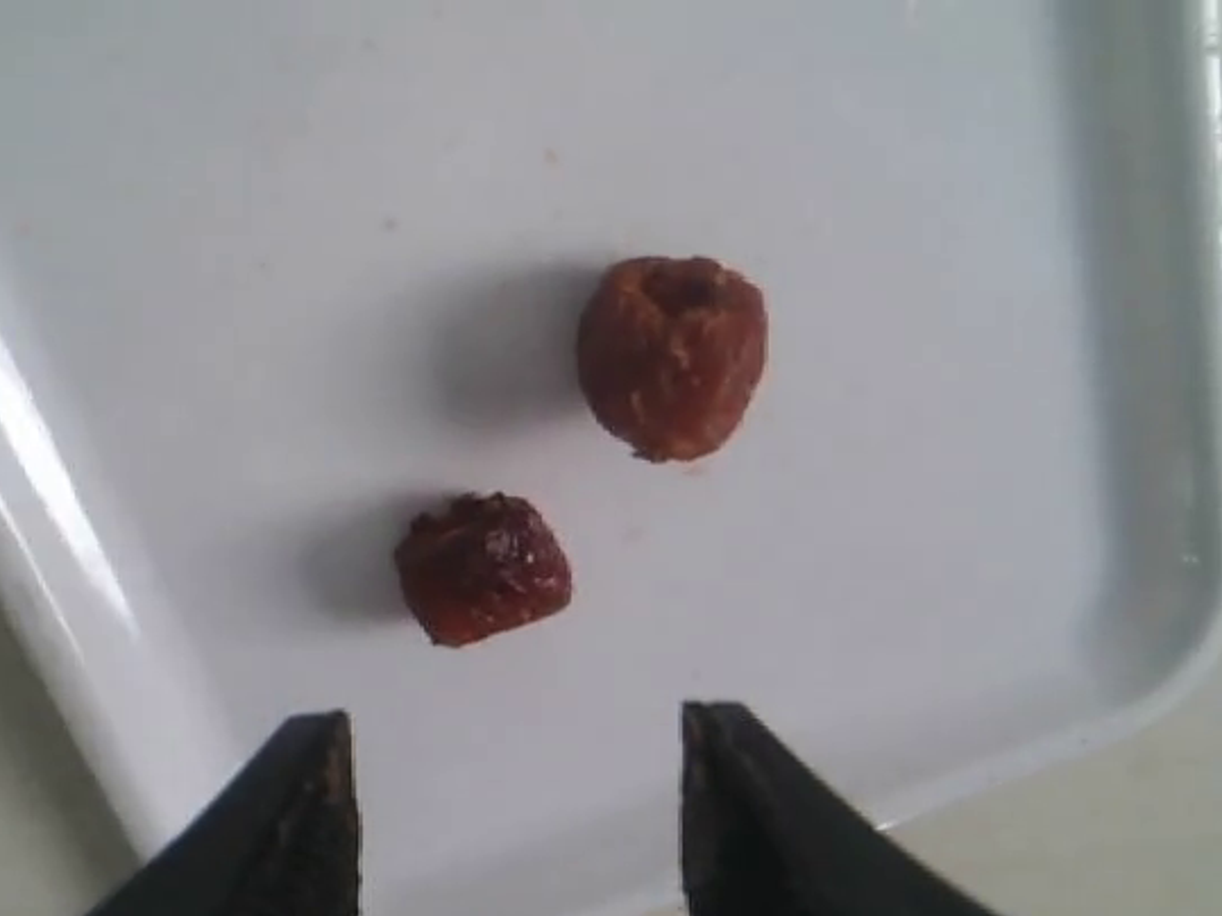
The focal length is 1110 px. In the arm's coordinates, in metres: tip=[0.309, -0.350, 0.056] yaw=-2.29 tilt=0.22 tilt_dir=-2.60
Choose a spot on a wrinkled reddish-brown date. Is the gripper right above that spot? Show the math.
Wrinkled reddish-brown date: pixel (484, 565)
Going straight down, the gripper lands at: (446, 578)
Error right in the picture ~ 0.006 m
Error up in the picture ~ 0.002 m
Picture right, in the arm's axes = (cos(yaw), sin(yaw)) = (cos(-2.29), sin(-2.29)) = (-0.659, -0.752)
Picture up, in the arm's axes = (-sin(yaw), cos(yaw)) = (0.752, -0.659)
Move = error right * picture right + error up * picture up = 0.006 * (-0.659, -0.752) + 0.002 * (0.752, -0.659) = (-0.002, -0.006) m
New position = tip + move = (0.309, -0.350) + (-0.002, -0.006) = (0.307, -0.356) m
Distance to move = sqrt((-0.002)**2 + (-0.006)**2) = 0.006 m
Lined up (within 0.02 m)? 0.006 < 0.02, so yes
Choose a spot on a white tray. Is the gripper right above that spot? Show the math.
White tray: pixel (211, 284)
Going straight down, the gripper lands at: (446, 578)
Error right in the picture ~ -0.029 m
Error up in the picture ~ 0.039 m
Picture right, in the arm's axes = (cos(yaw), sin(yaw)) = (cos(-2.29), sin(-2.29)) = (-0.659, -0.752)
Picture up, in the arm's axes = (-sin(yaw), cos(yaw)) = (0.752, -0.659)
Move = error right * picture right + error up * picture up = -0.029 * (-0.659, -0.752) + 0.039 * (0.752, -0.659) = (0.048, -0.004) m
New position = tip + move = (0.309, -0.350) + (0.048, -0.004) = (0.357, -0.354) m
Distance to move = sqrt(0.048**2 + (-0.004)**2) = 0.048 m
Lined up (within 0.02 m)? 0.048 >= 0.02, so no
